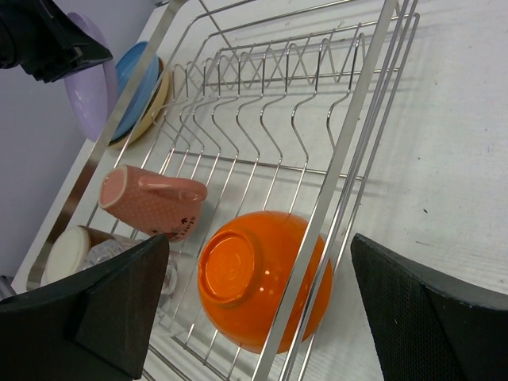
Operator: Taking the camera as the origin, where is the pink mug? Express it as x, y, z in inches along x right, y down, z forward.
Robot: (-4.0, 0.3, 11.9)
